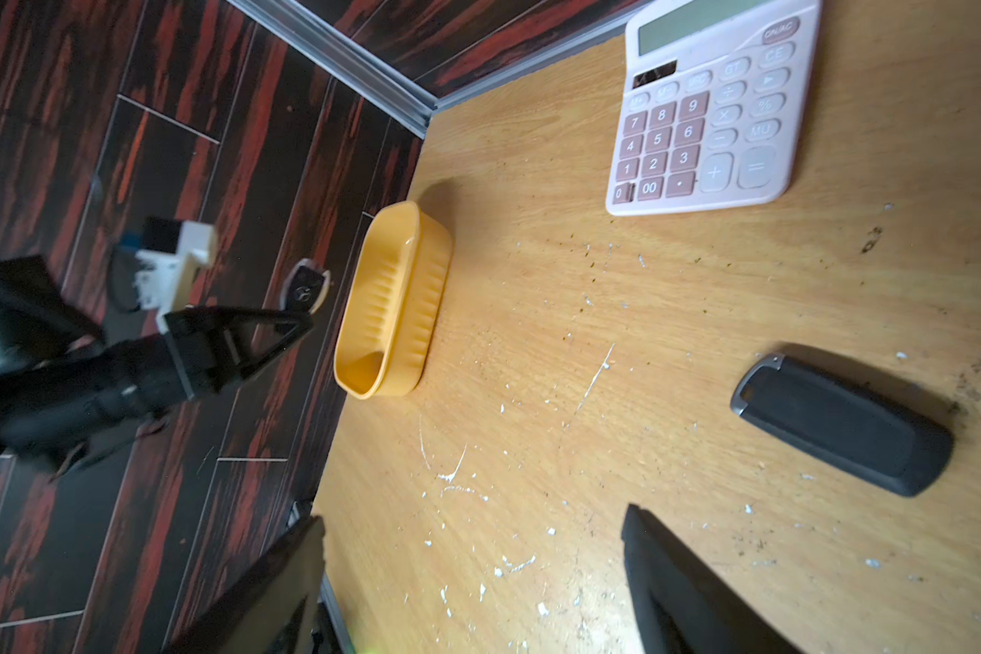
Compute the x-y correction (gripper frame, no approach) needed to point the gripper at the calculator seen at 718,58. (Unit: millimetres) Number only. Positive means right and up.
+170, +128
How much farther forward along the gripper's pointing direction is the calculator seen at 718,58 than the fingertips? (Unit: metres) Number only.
0.238
